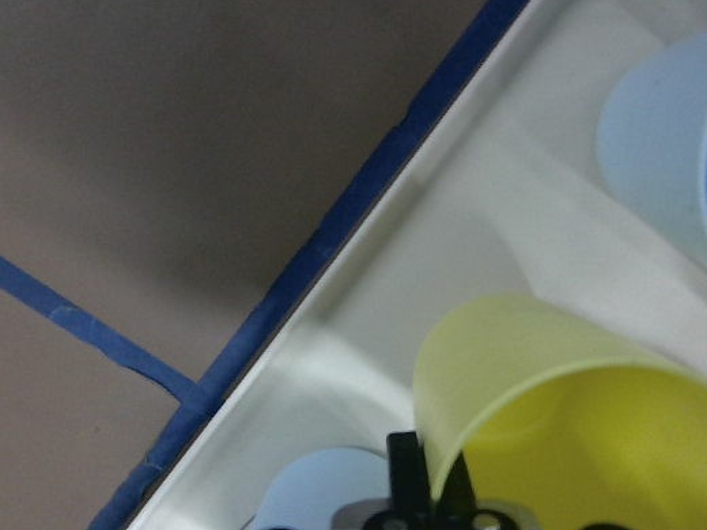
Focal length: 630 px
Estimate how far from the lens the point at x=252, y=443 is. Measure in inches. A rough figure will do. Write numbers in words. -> Nine inches
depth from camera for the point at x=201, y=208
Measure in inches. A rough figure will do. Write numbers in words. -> Nine inches
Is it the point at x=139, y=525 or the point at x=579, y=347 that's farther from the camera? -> The point at x=139, y=525
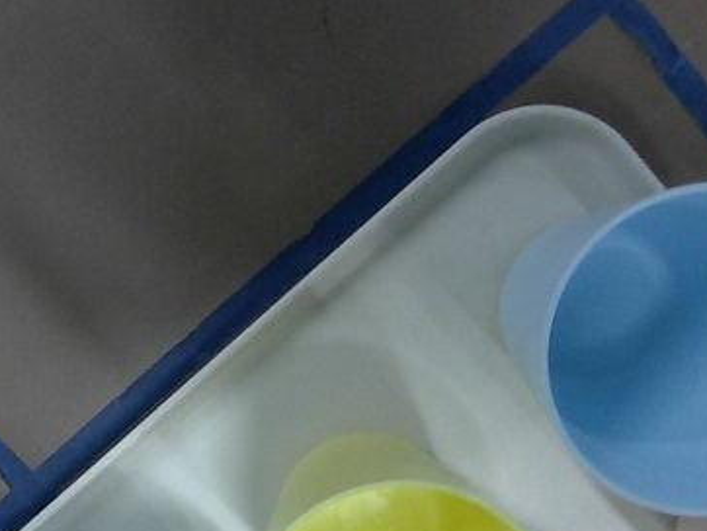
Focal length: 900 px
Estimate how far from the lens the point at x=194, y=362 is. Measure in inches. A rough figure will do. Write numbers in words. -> Eleven inches
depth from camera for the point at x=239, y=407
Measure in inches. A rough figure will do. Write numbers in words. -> Eleven inches
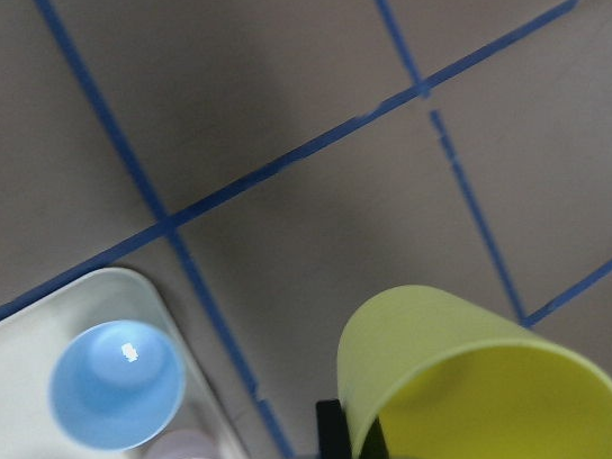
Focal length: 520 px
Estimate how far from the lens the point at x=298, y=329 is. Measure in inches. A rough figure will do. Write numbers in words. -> Eighteen inches
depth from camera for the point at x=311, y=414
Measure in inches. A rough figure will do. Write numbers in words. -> Eighteen inches
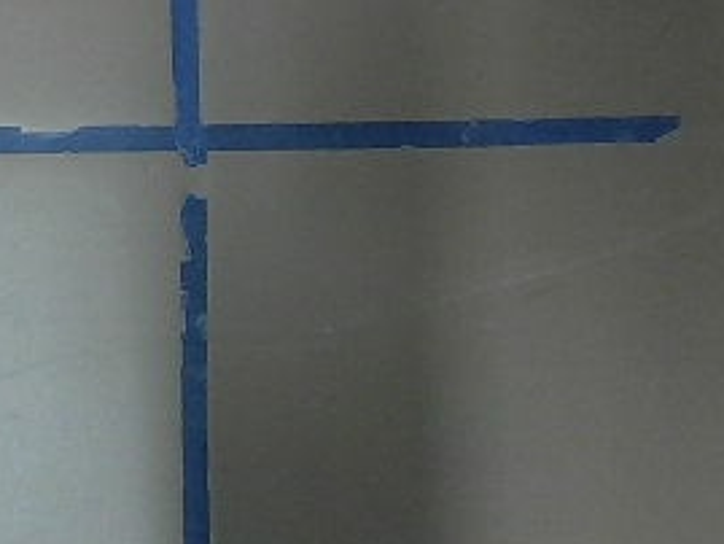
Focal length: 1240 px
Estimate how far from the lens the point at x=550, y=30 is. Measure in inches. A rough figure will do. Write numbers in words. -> Nineteen inches
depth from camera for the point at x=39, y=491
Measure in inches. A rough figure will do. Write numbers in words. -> Nineteen inches
